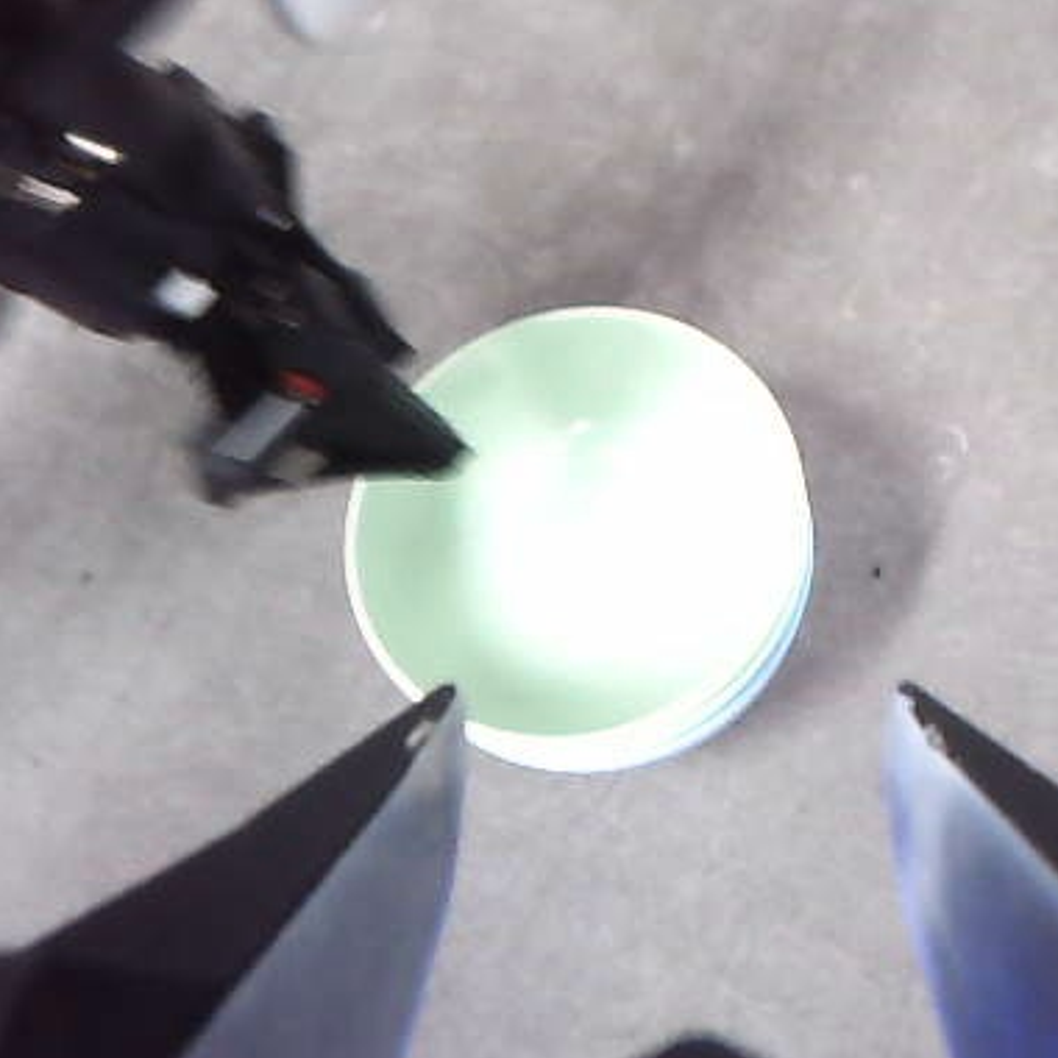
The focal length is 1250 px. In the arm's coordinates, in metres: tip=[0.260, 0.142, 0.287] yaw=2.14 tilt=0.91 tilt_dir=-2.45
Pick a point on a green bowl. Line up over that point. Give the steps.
Green bowl: at (605, 574)
Going straight down, the gripper lands at: (810, 1035)
Error right in the image ≈ -0.061 m
Error up in the image ≈ 0.140 m
Image right, in the arm's axes = (cos(yaw), sin(yaw)) = (cos(2.14), sin(2.14)) = (-0.539, 0.842)
Image up, in the arm's axes = (-sin(yaw), cos(yaw)) = (-0.842, -0.539)
Move = error right * image right + error up * image up = -0.061 * (-0.539, 0.842) + 0.140 * (-0.842, -0.539) = (-0.085, -0.127) m
New position = tip + move = (0.260, 0.142) + (-0.085, -0.127) = (0.175, 0.015) m
Distance to move = sqrt((-0.085)^2 + (-0.127)^2) = 0.153 m
Lined up before moving (within 0.02 m)? 0.153 >= 0.02, so no
